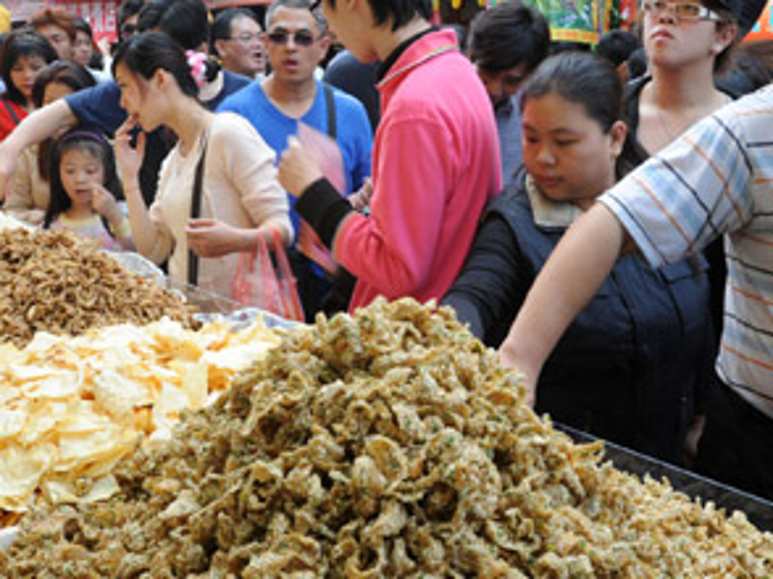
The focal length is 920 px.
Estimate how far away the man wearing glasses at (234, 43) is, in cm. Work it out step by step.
Edges: (239, 6), (239, 74)
True size ≈ 33.4 cm
Size in the image = 74 - 6 = 68 px
Depth = focal length × true size / size in the image = 920 × 33.4 / 68 = 451.9 cm
